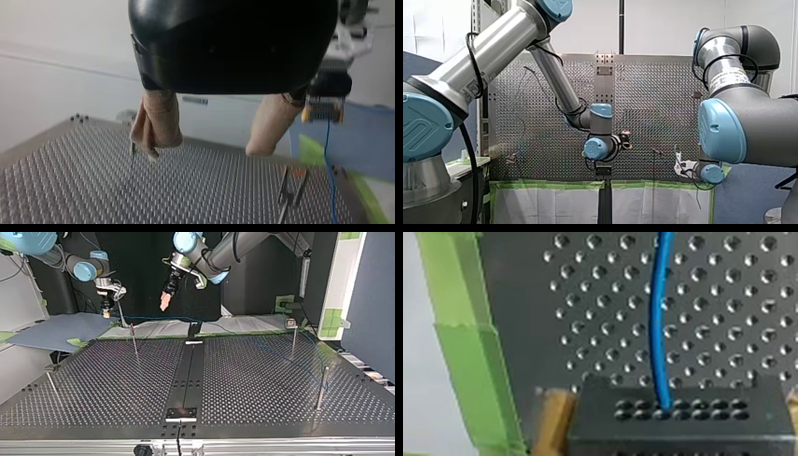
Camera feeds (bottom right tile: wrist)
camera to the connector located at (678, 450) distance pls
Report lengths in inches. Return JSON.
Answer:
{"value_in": 4.3}
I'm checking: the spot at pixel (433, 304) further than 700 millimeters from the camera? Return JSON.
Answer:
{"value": false}
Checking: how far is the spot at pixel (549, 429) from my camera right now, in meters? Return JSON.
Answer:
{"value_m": 0.119}
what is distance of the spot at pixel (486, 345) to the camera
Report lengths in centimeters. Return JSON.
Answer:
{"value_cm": 43.3}
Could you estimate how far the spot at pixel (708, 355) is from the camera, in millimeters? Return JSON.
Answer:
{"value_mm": 394}
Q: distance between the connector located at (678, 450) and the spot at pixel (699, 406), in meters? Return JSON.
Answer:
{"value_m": 0.012}
